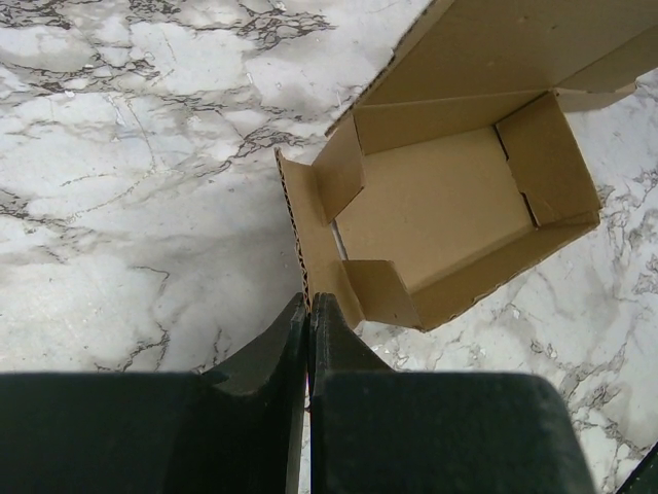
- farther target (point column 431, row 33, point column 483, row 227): Point column 483, row 227.
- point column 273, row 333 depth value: 10.1 centimeters.
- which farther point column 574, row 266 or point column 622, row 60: Point column 574, row 266.
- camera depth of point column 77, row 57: 18.8 centimeters.
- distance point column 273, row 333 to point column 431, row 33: 11.9 centimeters.
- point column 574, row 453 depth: 3.0 centimeters.
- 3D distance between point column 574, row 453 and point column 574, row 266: 34.9 centimeters.
